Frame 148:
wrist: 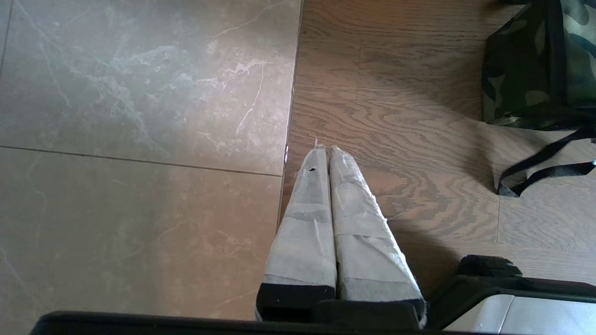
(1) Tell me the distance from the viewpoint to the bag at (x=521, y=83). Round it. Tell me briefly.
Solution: Roughly 50 centimetres.
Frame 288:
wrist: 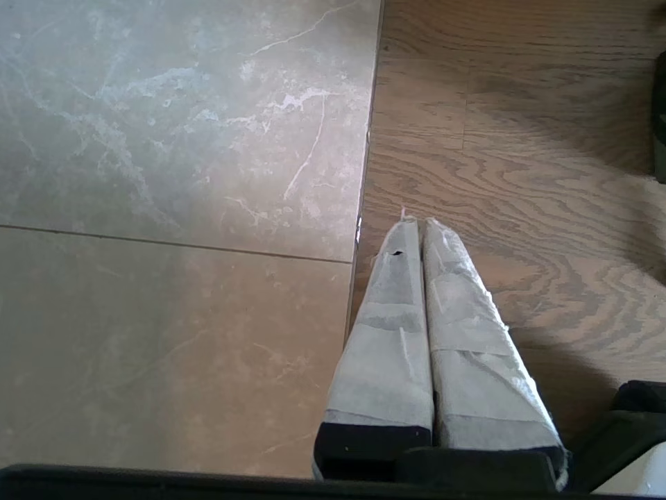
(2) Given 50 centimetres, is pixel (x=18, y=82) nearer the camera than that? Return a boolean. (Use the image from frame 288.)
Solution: False
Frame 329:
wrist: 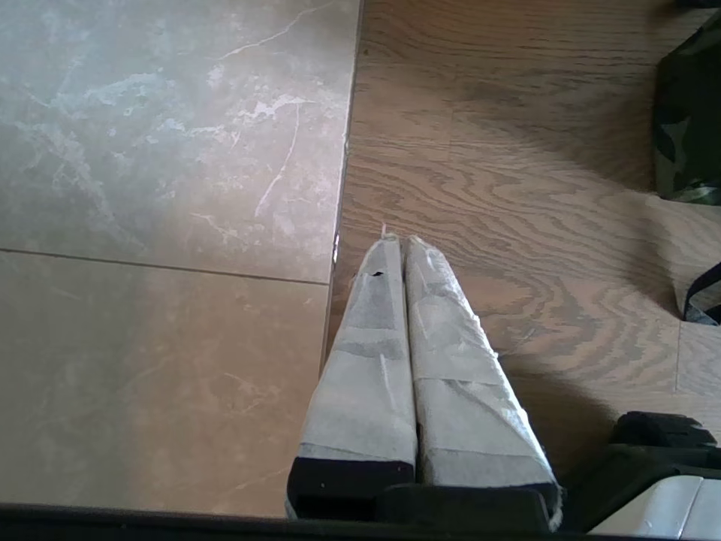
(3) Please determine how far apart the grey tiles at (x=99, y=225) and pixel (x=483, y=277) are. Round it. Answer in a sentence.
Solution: The distance is about 49 centimetres.
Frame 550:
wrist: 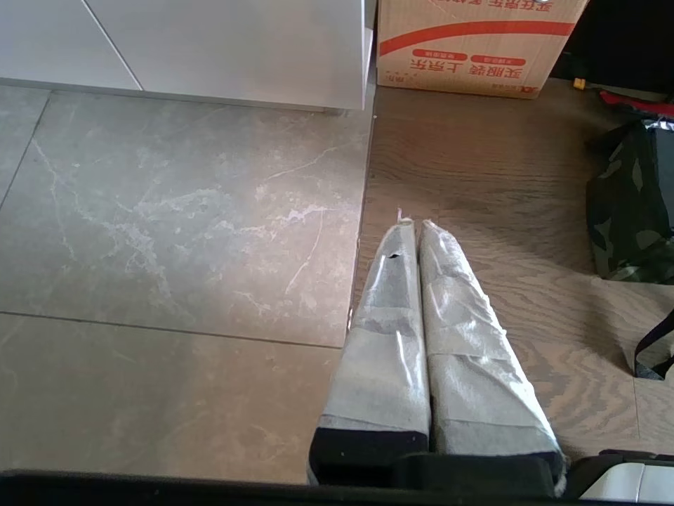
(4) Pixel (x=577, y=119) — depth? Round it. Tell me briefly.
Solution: Close to 81 centimetres.
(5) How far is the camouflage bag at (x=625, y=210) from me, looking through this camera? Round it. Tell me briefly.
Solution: 62 centimetres, roughly.
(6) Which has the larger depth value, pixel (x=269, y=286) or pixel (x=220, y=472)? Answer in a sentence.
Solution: That would be pixel (x=269, y=286).
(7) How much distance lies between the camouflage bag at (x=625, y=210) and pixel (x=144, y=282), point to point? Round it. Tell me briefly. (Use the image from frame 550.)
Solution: Around 74 centimetres, point to point.
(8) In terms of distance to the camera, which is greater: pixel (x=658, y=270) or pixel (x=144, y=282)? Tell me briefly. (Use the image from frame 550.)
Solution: pixel (x=144, y=282)
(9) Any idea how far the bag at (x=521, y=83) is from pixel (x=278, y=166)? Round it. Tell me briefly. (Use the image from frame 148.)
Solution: 45 centimetres or so.
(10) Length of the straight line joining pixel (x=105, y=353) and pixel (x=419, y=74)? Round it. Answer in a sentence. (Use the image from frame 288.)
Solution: That's roughly 57 centimetres.
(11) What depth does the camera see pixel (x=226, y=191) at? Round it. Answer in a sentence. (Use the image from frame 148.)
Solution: Its depth is about 59 centimetres.
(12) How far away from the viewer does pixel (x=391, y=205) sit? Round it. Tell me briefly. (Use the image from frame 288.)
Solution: Roughly 60 centimetres from the viewpoint.
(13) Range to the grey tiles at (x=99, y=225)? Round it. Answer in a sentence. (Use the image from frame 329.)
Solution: It's 60 centimetres away.
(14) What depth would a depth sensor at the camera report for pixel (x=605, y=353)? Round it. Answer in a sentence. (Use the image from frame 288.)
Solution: It's roughly 56 centimetres from the lens.
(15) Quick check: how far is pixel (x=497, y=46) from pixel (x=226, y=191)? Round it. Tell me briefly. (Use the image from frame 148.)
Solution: About 60 centimetres.
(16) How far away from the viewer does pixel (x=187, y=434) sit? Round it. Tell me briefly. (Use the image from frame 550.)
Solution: About 64 centimetres.
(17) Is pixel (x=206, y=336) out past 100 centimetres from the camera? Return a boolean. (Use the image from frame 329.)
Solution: False
